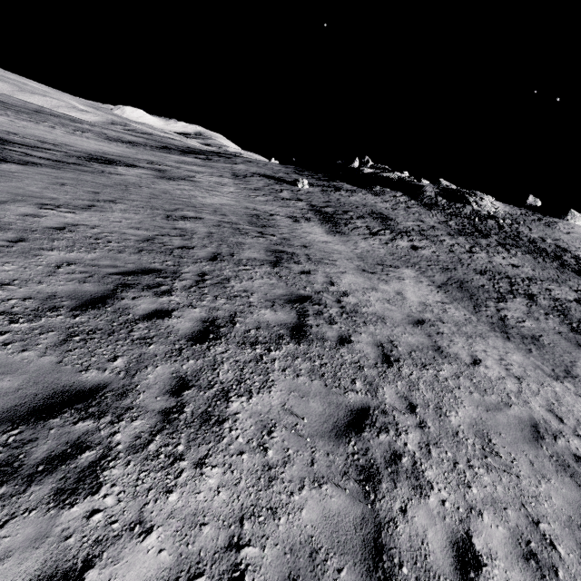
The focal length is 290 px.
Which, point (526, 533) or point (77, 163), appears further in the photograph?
point (77, 163)

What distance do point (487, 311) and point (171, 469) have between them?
14118 mm

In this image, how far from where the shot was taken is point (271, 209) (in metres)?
20.4

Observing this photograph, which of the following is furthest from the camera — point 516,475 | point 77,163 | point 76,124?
point 76,124

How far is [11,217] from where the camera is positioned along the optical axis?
768 centimetres

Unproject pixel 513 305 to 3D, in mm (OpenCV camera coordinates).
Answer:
(11064, 744, 14422)

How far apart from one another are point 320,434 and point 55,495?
307 cm

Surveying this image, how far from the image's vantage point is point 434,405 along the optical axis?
568 cm

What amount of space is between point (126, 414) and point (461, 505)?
459cm

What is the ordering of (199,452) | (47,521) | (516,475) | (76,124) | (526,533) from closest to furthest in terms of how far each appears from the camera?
1. (47,521)
2. (199,452)
3. (526,533)
4. (516,475)
5. (76,124)

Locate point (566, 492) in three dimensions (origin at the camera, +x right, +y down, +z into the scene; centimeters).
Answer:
(444, 325, 467)

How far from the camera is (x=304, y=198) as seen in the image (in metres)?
28.7

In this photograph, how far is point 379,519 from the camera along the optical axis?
3.45 metres

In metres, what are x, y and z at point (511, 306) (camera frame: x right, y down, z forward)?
(10.86, 0.78, 14.27)

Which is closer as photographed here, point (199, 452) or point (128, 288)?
point (199, 452)

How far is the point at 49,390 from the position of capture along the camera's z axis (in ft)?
12.0

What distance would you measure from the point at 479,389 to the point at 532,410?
1180mm

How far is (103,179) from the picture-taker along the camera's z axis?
46.9ft

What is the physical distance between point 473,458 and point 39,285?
8287mm

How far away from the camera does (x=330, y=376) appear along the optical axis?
5.54m

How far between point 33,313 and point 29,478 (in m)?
3.05

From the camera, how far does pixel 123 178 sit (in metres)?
16.0

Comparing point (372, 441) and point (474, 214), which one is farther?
point (474, 214)
